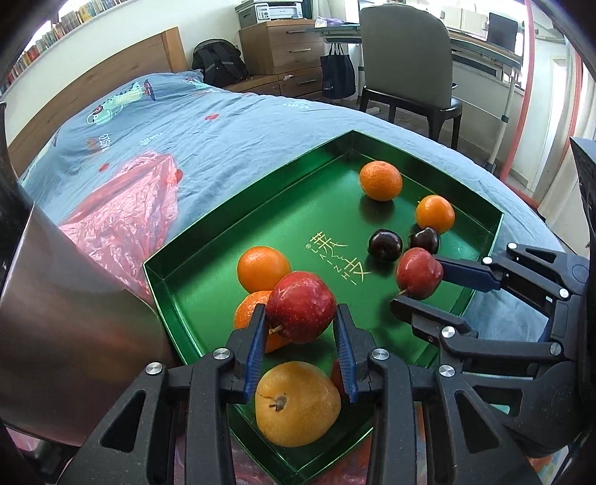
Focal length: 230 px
(1) Let me know the depth of the red apple. A rough figure will do. Answer in a sentence.
Solution: The camera is 10 centimeters from the red apple.
(2) Give me the width of the red apple, please. A rough figure will do. Answer in a sentence.
Solution: That'd be about 3 centimeters.
(3) Estimate the distance between the camera and the green tray. A rough figure will do. Tell me briefly.
Solution: About 23 centimeters from the camera.
